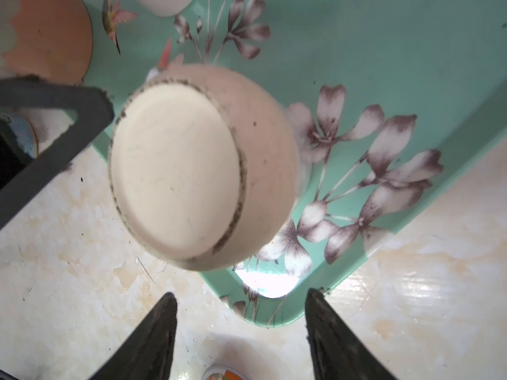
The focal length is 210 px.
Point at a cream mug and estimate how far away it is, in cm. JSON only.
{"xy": [207, 172], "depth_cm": 7.6}
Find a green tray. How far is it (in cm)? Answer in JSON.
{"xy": [452, 62], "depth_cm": 11.5}
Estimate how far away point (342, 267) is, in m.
0.14
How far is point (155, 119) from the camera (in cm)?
8.4
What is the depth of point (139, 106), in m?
0.09
